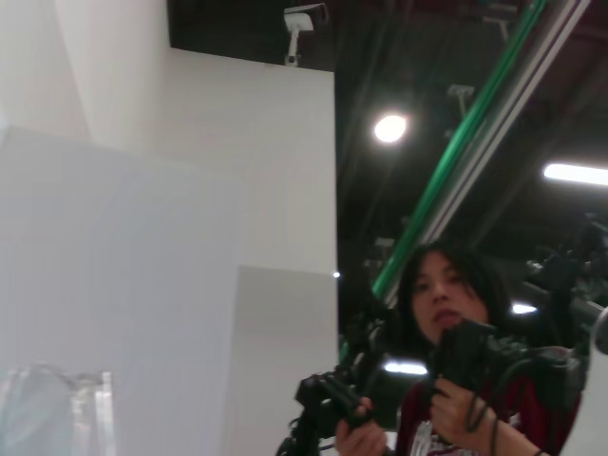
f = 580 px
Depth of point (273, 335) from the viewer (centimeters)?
213.6 cm
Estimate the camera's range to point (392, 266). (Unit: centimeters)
616.9 cm
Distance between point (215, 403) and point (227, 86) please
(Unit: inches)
90.6 in
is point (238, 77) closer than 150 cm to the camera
No
